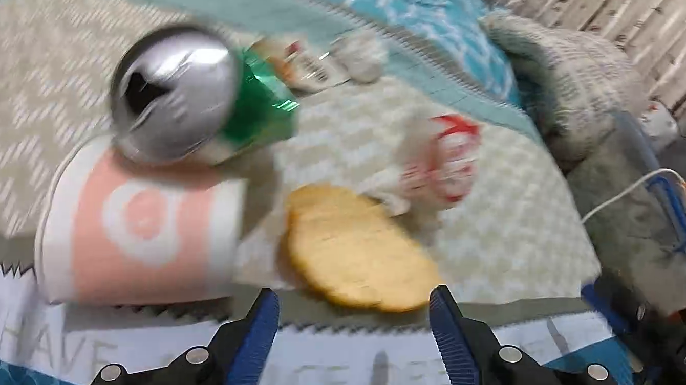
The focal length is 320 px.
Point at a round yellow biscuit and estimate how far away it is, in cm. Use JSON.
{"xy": [357, 256], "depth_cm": 16.6}
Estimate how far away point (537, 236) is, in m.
0.312
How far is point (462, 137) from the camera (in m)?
0.171
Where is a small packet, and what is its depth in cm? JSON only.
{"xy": [308, 64], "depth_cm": 27.4}
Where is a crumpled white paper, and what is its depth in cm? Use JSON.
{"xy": [359, 54], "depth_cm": 28.8}
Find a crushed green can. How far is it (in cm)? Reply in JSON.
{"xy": [185, 95], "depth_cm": 9.1}
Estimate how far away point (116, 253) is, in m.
0.087
